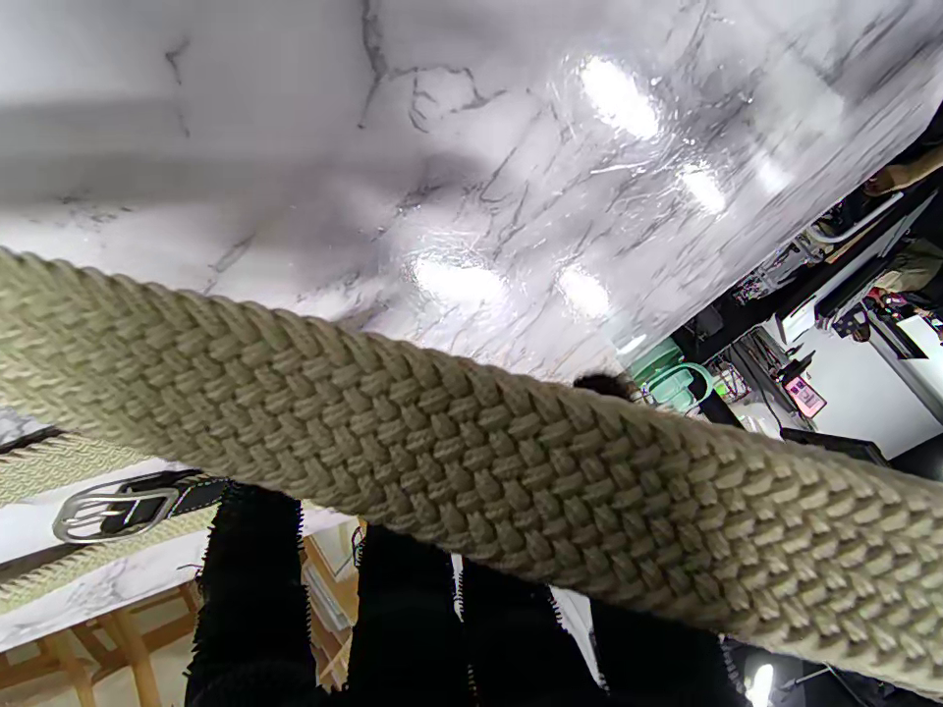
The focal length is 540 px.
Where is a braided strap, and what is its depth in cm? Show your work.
Position in the image: (501, 482)
Endpoints: (447, 550), (499, 369)
Span in pixels = sqrt((499 - 447)^2 + (550 - 369)^2) = 188 px
Physical span ≈ 2.8 cm
Depth = focal length * physical span / span in pixels = 540 * 2.8 / 188 = 8.0 cm
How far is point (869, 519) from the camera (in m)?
0.080
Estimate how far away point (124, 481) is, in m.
0.236
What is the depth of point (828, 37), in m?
0.273
